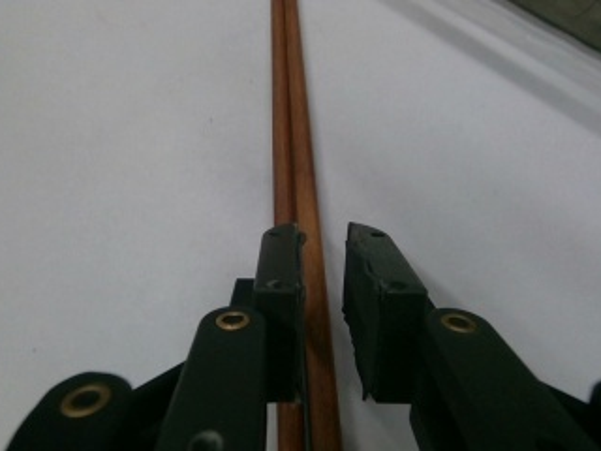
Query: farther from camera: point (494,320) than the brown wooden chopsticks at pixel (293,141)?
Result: No
